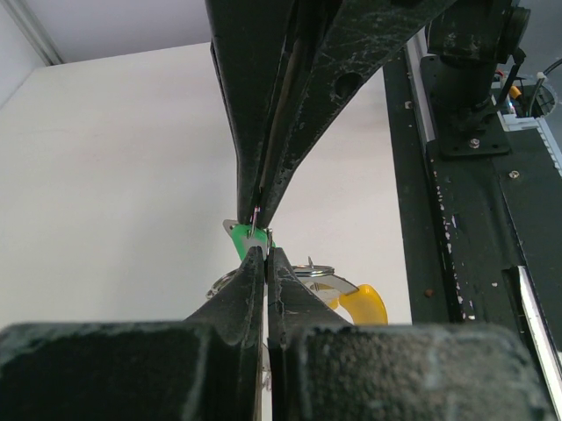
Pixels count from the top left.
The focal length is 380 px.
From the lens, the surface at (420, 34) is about 0.587 m away.
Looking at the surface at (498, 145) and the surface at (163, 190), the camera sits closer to the surface at (498, 145).
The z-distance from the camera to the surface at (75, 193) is 0.508 m.
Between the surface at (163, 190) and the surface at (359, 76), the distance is 0.413 m.
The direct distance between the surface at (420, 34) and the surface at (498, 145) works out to 0.266 m.
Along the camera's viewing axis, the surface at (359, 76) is 0.104 m out.
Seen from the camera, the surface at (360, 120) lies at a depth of 0.497 m.
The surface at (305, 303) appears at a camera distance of 0.089 m.
